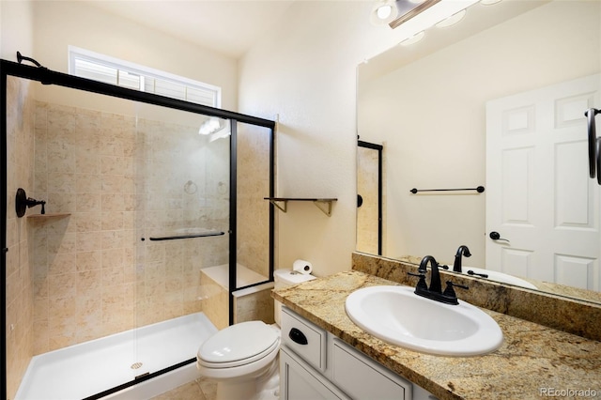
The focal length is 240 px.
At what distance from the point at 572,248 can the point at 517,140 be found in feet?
1.28

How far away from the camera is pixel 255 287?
2023 millimetres

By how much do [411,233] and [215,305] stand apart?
1.74 metres

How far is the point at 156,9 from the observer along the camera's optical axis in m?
1.99

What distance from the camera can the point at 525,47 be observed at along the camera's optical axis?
33.6 inches

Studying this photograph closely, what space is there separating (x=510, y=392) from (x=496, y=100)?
94cm

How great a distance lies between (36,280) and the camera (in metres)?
1.84

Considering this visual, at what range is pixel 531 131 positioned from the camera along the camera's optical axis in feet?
2.76

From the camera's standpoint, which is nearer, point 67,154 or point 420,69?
point 420,69

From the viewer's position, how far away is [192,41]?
242 centimetres

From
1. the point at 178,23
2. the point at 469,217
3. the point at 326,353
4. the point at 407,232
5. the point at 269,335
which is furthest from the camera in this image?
the point at 178,23

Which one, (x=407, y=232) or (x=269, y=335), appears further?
(x=269, y=335)

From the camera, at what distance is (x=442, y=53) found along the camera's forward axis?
108cm

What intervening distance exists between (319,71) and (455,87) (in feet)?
3.05

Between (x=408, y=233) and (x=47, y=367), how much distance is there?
2.69 m

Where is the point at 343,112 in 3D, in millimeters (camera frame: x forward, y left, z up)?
(1510, -264, 542)

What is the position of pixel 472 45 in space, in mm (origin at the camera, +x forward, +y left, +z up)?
(987, -695, 623)

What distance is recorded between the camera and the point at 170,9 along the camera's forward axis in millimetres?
1981

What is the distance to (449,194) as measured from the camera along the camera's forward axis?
1.07 meters

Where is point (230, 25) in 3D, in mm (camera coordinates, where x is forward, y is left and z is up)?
(2170, 621, 1545)

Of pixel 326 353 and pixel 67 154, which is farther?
pixel 67 154

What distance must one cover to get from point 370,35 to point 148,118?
1681 millimetres

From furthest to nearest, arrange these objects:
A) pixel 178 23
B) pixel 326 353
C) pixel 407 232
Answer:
pixel 178 23 > pixel 407 232 > pixel 326 353
